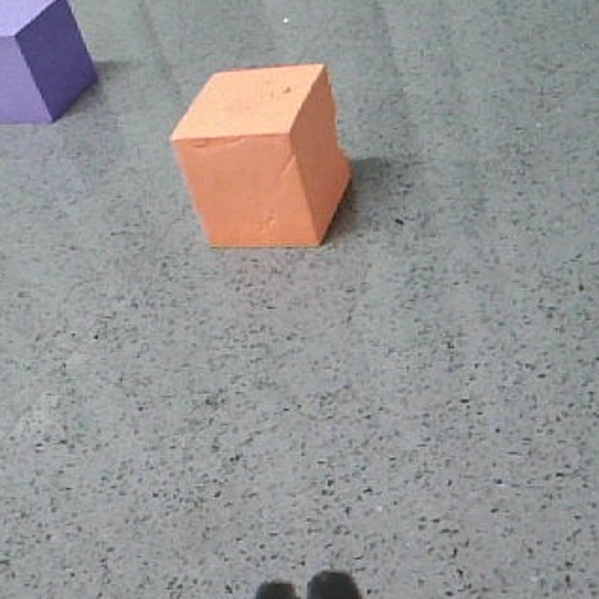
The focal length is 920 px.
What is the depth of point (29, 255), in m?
0.499
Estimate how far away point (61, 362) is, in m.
0.425
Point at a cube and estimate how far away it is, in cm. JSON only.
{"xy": [262, 162], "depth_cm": 41.8}
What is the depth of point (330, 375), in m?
0.377
